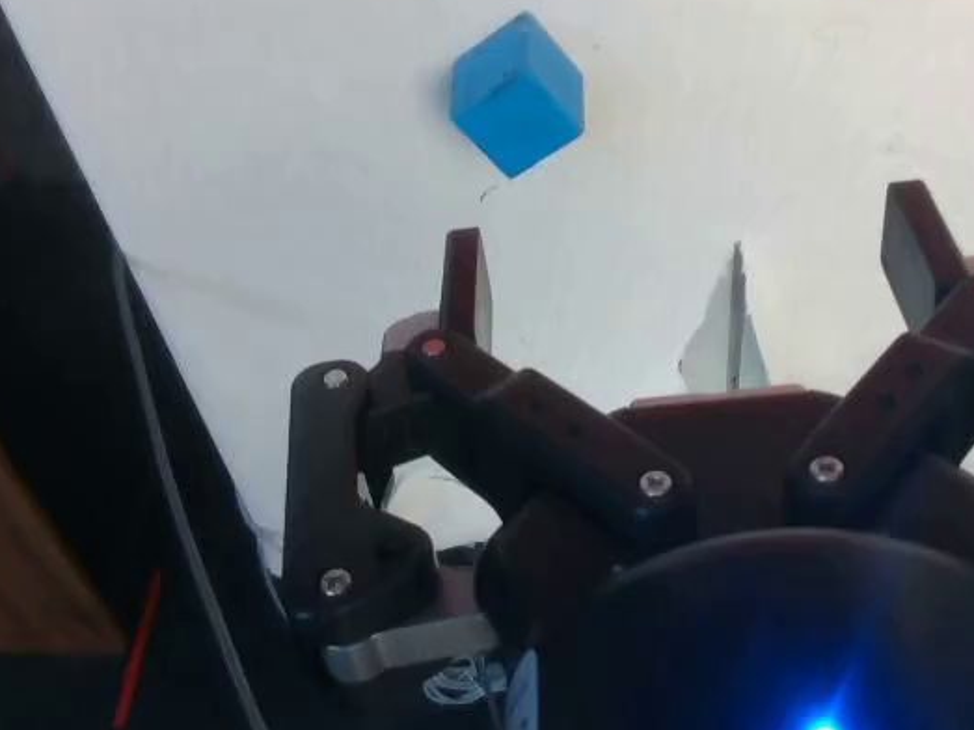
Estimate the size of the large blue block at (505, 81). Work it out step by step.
Real span ≈ 6.7 cm
Edges: (478, 41), (554, 152)
Span in the image = √((554 − 478)² + (152 − 41)²) = 135 px
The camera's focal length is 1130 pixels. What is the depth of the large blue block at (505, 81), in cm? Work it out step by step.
Depth = focal length × real span ÷ span in the image = 1130 × 6.7 ÷ 135 = 56.1 cm
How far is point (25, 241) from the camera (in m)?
1.577
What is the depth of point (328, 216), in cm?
67.4
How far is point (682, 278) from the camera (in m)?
0.708
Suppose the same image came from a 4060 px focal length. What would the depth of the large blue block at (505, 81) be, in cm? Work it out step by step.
Depth = focal length × real span ÷ span in the image = 4060 × 6.7 ÷ 135 = 201.5 cm
